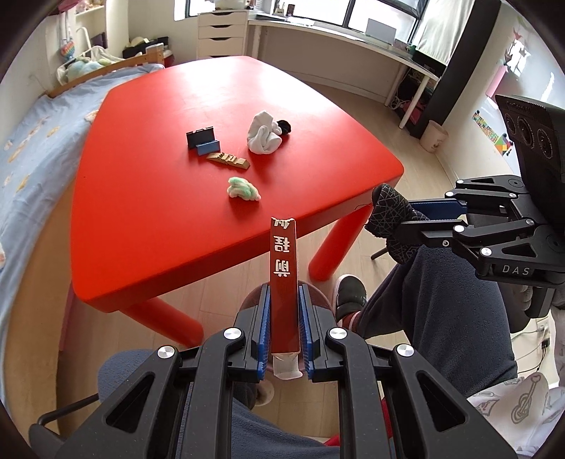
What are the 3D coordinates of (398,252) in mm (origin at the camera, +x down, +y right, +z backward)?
(10, 85, -148)

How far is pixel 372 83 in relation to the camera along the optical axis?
1597mm

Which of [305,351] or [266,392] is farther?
[266,392]

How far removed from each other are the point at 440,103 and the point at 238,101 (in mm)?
1730

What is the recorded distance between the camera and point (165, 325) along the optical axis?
0.35 metres

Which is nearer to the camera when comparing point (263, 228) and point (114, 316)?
point (263, 228)

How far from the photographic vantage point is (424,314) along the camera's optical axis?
24.7 cm

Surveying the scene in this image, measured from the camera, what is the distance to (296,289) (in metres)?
0.12

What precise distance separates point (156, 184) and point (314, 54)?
2.05 meters

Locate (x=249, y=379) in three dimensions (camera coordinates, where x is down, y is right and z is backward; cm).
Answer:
(5.1, -1.3, -6.6)

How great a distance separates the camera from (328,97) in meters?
1.54

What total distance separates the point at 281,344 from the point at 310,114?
1.295 ft

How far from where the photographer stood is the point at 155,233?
0.20 metres

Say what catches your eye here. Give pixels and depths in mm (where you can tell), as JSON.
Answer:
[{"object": "red wrapper", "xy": [283, 279], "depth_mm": 116}, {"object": "pink bin", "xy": [319, 295]}, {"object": "red table", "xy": [148, 212], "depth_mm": 208}]

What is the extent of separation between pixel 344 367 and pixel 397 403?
25 mm

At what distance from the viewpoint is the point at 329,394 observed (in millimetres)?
525

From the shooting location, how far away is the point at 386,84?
1.57 metres

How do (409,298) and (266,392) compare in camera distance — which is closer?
(409,298)
